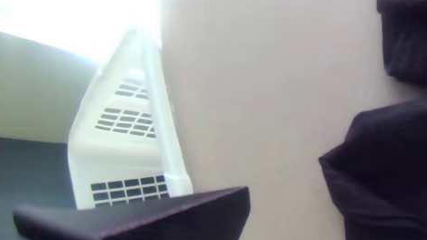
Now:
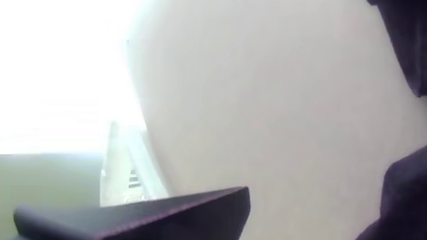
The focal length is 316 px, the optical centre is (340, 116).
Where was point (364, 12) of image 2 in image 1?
[370, 14]
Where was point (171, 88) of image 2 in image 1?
[198, 19]
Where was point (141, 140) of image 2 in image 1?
[157, 53]
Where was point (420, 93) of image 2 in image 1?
[390, 74]
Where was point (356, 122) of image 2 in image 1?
[342, 82]
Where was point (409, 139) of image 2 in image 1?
[373, 102]
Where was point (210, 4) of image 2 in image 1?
out of view
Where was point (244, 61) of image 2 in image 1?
[272, 18]
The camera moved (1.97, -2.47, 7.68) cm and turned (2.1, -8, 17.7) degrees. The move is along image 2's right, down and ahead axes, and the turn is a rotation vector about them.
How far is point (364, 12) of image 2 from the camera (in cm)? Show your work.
Match in image 1: (370, 14)
Lens distortion: too large to triangulate
Depth ≈ 16.0 cm
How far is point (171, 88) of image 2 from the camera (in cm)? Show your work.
Match in image 1: (198, 19)
Lens distortion: too large to triangulate
Depth ≈ 26.1 cm
